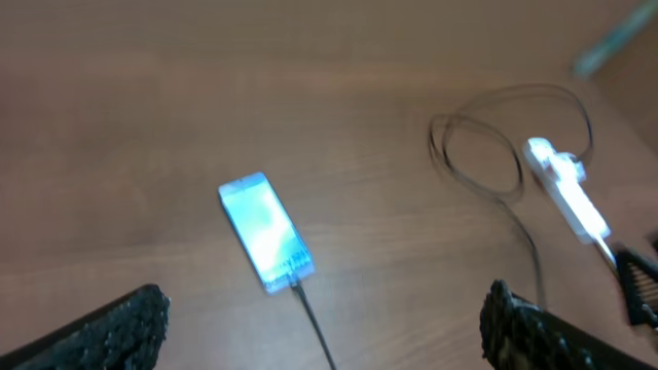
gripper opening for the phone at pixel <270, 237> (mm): 73
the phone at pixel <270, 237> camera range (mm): 463
